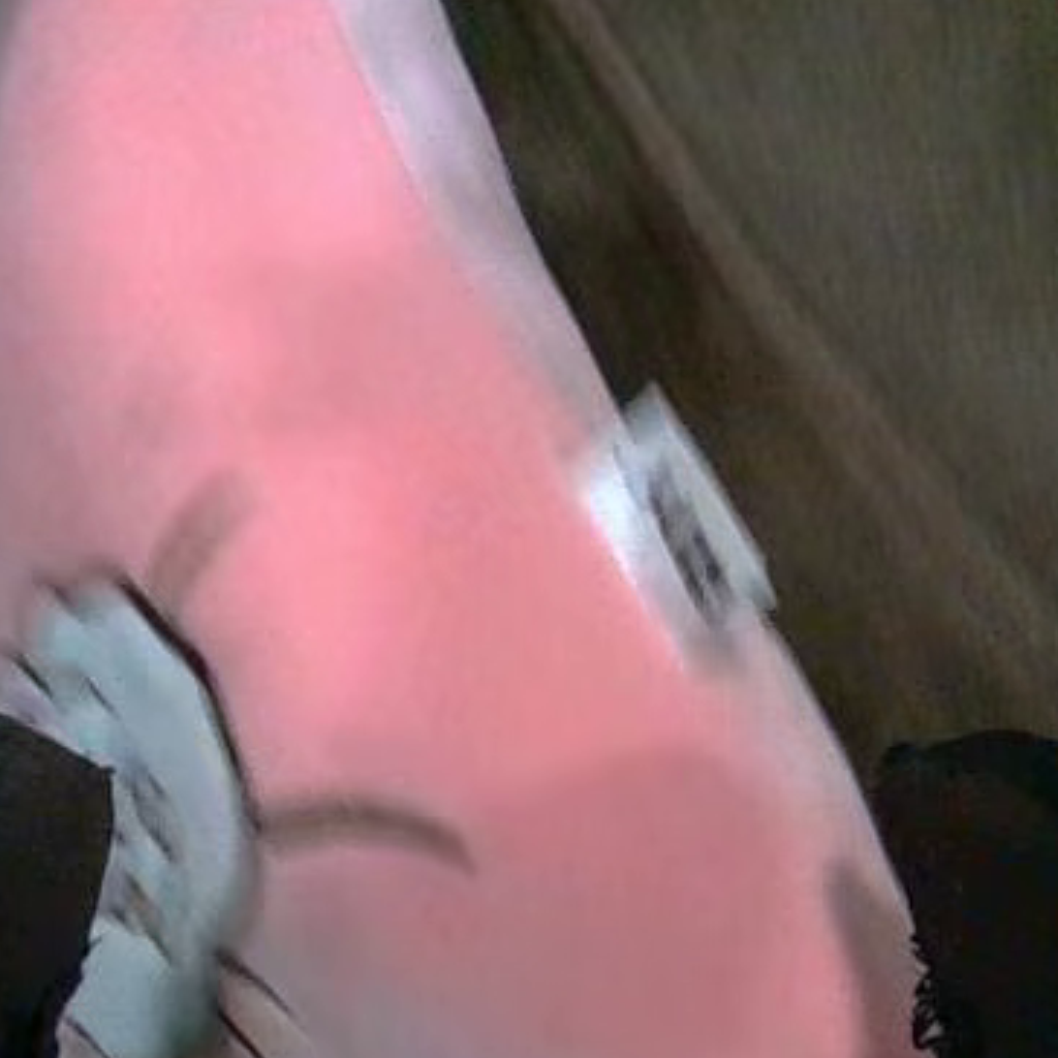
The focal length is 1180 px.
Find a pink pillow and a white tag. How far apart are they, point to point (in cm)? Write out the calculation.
Pink pillow: pixel (568, 980), depth ≈ 12.7 cm
White tag: pixel (103, 678), depth ≈ 16.3 cm
Gap in the image plane ≈ 6.8 cm
Depth gap = 16.3 − 12.7 = 3.6 cm
Distance = √(gap in the image plane² + depth gap²) = √(6.8² + 3.6²) = 7.7 cm
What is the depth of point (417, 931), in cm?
13.8
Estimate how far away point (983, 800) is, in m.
0.091
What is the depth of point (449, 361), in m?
0.139
